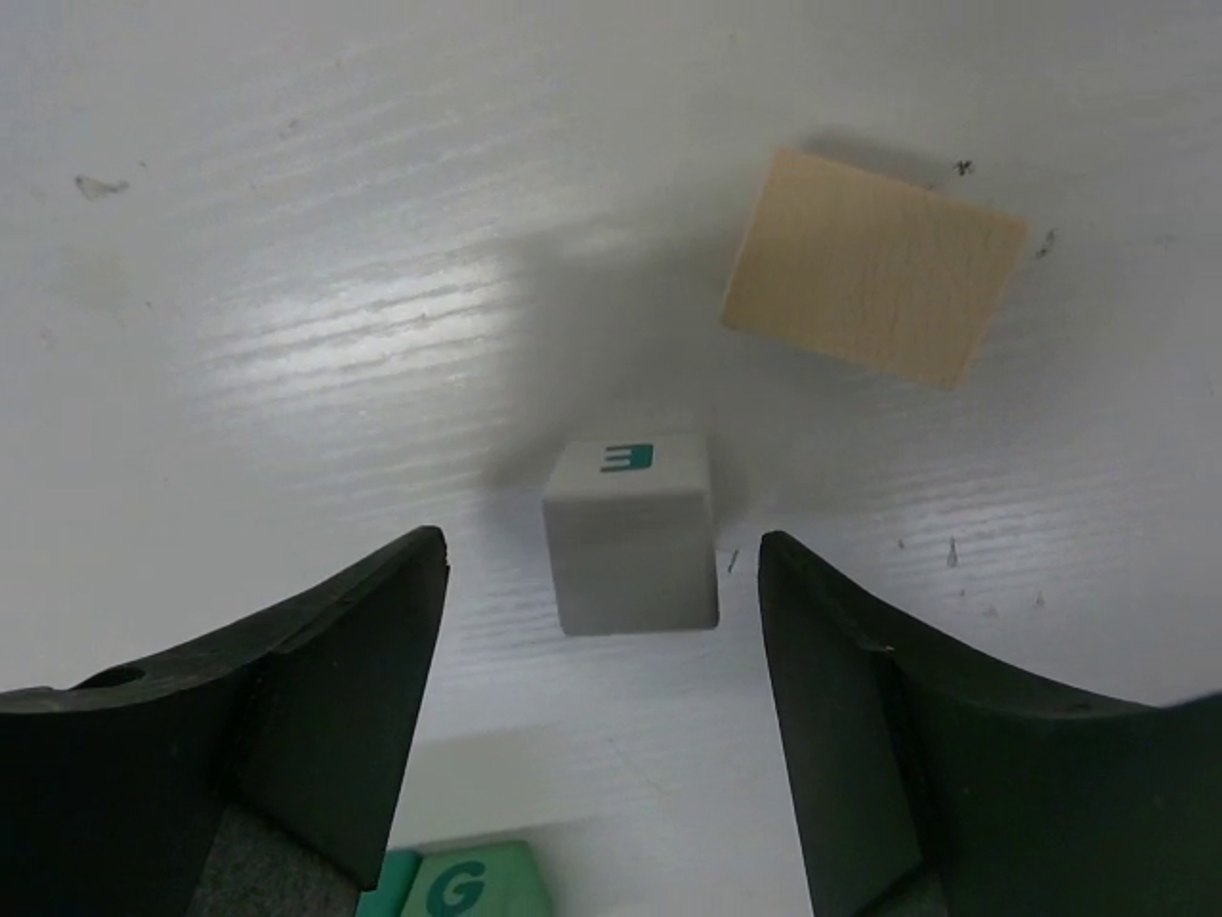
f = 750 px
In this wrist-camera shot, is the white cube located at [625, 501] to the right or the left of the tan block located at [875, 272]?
Left

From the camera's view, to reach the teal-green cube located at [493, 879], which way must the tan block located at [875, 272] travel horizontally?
Left

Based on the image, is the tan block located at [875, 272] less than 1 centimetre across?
No

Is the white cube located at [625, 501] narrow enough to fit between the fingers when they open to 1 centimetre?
No

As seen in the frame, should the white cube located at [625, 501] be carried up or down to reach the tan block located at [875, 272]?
Up

